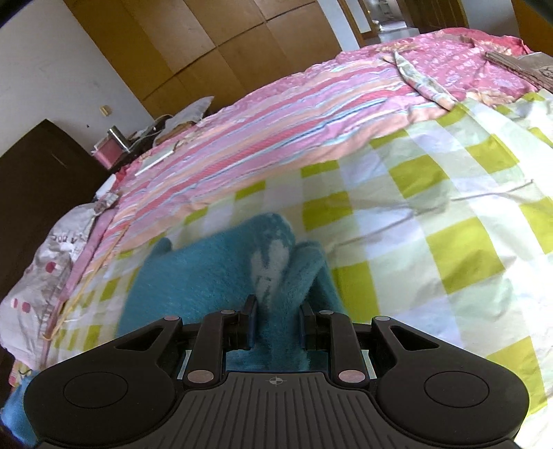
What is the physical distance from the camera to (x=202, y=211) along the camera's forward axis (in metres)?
0.42

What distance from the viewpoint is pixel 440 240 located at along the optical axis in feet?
0.60

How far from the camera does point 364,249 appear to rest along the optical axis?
0.727 feet

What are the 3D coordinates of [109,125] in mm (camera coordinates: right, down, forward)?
(-1196, -822, 1438)

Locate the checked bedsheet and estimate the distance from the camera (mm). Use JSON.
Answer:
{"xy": [431, 214], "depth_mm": 199}

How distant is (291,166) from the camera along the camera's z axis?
379mm

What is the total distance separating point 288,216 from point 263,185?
0.09m

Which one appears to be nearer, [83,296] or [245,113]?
[83,296]

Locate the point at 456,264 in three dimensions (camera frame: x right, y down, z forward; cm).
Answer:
(14.0, 1.9, 16.4)

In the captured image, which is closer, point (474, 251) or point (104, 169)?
point (474, 251)

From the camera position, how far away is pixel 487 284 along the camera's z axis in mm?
141

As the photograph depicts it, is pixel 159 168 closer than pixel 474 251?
No

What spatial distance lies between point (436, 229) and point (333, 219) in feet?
0.35

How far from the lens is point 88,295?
487 mm

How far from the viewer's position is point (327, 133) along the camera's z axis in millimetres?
402

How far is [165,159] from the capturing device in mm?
878

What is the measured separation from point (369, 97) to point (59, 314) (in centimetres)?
93.3

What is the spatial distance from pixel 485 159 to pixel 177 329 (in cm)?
31.7
